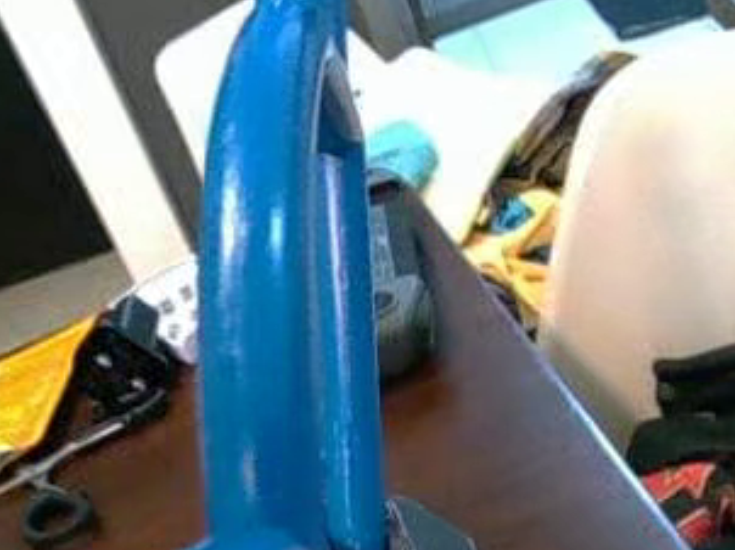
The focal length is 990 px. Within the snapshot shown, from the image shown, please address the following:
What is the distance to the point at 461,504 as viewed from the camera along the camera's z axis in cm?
37.3

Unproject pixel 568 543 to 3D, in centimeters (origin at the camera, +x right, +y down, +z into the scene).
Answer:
(6.8, 9.2, 33.8)

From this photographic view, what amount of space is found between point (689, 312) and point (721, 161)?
0.093m

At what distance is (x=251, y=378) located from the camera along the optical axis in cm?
7.0

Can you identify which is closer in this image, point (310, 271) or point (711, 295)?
point (310, 271)

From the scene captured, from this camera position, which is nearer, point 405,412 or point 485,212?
point 405,412

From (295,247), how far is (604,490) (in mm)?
304

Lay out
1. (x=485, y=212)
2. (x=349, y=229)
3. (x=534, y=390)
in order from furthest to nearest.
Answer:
(x=485, y=212) → (x=534, y=390) → (x=349, y=229)

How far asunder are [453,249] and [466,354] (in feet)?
0.353

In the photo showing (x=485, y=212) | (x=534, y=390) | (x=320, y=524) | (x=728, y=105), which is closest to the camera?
(x=320, y=524)

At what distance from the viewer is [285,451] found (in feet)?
0.223

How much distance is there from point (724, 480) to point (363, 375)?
21.68 inches

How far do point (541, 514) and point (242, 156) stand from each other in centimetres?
30.2

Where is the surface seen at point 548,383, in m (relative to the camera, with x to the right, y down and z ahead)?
(0.075, 0.046, 0.425)

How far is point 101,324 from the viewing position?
52.0 centimetres

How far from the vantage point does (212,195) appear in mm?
78

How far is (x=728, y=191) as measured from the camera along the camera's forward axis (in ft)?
2.021

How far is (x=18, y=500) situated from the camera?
491 mm

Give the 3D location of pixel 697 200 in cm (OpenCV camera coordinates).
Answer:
(19.5, -4.3, 62.5)

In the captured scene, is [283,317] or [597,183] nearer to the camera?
[283,317]

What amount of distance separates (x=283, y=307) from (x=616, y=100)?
1.936ft

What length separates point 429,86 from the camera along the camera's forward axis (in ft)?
4.263

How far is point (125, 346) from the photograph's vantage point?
1.676 ft
